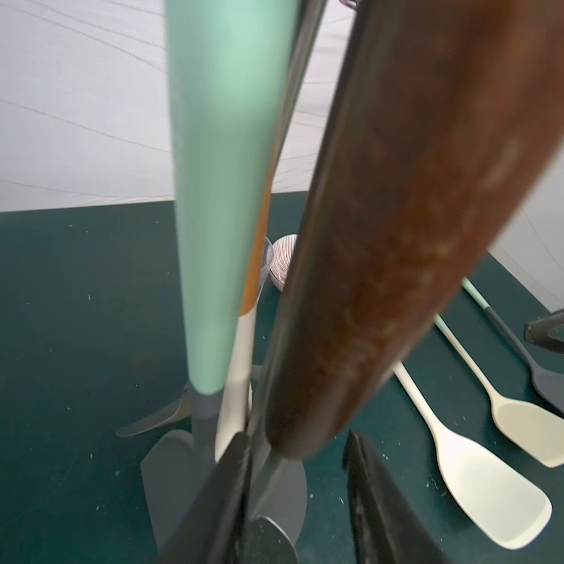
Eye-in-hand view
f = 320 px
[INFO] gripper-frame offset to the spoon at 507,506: Right 9 in; down 10 in; forward 5 in
